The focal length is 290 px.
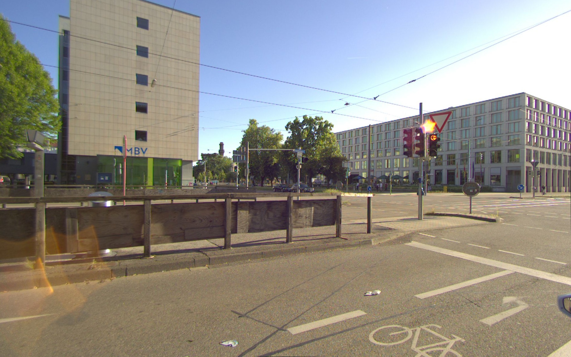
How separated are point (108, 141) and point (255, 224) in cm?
3484

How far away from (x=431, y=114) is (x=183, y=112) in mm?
33723

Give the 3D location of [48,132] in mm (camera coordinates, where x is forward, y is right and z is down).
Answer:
(31014, -25297, -4879)

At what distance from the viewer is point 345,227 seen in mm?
8697

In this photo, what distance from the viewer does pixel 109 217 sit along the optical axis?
4792 mm

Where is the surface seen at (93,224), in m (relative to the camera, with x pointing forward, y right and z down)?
(4.68, -3.10, 0.67)

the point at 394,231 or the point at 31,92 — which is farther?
the point at 31,92

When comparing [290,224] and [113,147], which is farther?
[113,147]

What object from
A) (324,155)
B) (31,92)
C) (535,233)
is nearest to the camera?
(535,233)

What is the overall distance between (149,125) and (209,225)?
3515 centimetres

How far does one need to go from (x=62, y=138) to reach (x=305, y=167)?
4437 centimetres

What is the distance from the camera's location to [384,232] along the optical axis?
7837mm

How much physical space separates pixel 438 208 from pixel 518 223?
5662 millimetres

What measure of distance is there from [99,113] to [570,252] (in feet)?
131

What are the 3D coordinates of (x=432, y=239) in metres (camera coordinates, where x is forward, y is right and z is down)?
(7.58, 3.74, 1.47)

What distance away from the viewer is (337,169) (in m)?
59.0

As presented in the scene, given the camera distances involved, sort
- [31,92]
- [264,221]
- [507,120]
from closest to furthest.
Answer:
[264,221] < [31,92] < [507,120]

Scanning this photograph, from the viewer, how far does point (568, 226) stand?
1019cm

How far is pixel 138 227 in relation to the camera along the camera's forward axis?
16.4 ft

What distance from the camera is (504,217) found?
12.0 metres

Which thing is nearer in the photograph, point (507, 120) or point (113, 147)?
point (113, 147)

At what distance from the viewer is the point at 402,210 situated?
15.0m

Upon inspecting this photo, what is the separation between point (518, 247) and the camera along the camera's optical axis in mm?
6758
